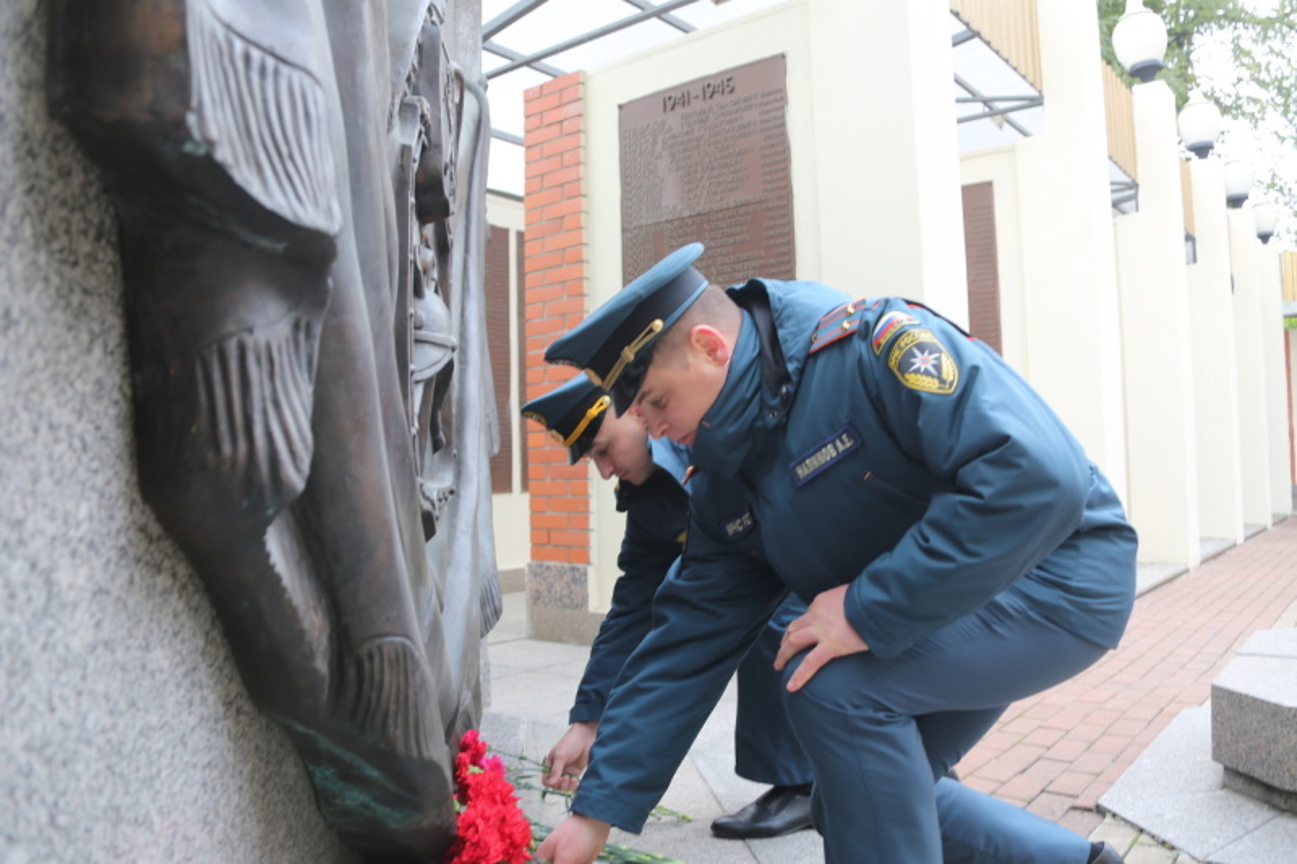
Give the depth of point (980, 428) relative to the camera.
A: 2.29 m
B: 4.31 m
A: 2.29 m
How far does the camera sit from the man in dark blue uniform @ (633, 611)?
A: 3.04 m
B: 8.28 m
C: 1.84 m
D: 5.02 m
A: 3.04 m
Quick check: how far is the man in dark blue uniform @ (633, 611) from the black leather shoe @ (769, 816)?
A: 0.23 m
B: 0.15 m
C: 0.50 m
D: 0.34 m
C: 0.50 m
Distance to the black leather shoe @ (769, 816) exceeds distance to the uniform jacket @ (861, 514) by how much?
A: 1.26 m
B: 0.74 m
B: 0.74 m
